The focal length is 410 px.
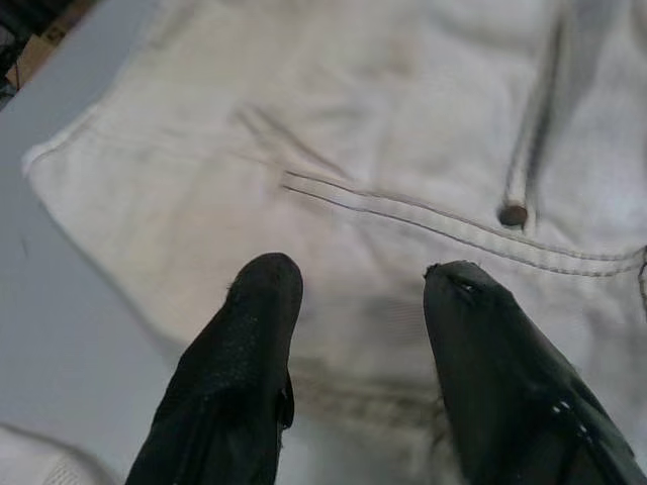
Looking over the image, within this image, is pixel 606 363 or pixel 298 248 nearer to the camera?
pixel 606 363

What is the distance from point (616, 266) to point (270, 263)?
0.285 feet

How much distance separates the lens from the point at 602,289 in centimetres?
10.3

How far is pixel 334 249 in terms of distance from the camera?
137mm

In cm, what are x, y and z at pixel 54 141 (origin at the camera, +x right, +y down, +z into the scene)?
(-24.6, -9.1, 36.1)

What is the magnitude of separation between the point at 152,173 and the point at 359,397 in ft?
0.662

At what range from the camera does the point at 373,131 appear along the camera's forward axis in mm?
153

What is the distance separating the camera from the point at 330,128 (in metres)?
0.169

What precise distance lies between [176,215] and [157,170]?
2.21 inches

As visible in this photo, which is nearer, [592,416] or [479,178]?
[592,416]

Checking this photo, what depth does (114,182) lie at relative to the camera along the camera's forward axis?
0.271 metres

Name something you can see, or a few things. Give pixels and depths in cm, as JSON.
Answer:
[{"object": "small button", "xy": [514, 214], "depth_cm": 11.8}]

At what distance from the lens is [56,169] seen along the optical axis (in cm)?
33.1

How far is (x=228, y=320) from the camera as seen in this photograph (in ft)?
0.232

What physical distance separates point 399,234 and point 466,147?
1.41 inches

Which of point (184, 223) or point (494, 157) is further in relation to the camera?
point (184, 223)

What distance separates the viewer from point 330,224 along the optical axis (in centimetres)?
14.3

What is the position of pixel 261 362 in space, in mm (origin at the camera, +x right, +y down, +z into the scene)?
(-11, 19, 64)
